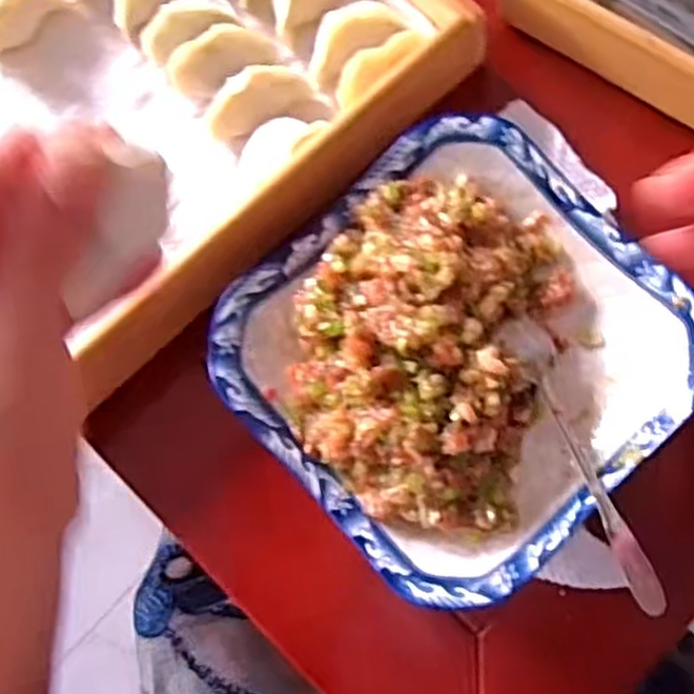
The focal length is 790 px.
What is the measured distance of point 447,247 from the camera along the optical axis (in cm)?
34.4

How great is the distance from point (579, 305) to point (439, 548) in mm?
132

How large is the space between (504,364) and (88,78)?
27.6cm

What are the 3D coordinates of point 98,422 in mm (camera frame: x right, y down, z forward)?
(-119, 37, 414)

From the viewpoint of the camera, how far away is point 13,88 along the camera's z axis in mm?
452

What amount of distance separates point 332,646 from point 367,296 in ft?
0.53

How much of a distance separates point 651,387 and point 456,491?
10.0cm

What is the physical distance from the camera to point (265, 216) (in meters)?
0.38

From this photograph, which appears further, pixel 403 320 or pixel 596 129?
pixel 596 129

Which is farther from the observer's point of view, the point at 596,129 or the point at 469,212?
the point at 596,129

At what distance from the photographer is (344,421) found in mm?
340

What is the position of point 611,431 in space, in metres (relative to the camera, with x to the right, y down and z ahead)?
(0.120, 0.038, 0.342)

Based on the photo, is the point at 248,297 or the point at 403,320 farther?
the point at 248,297

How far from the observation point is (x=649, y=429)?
1.082ft

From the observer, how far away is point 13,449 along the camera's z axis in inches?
8.68

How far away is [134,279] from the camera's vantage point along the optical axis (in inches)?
10.72

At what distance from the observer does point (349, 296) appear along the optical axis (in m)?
0.36

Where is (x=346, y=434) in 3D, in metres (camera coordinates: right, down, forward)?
(0.002, 0.037, 0.337)

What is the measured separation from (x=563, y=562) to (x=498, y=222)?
6.26 inches

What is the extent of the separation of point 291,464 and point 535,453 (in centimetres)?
11.0

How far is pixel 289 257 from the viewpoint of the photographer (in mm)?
379
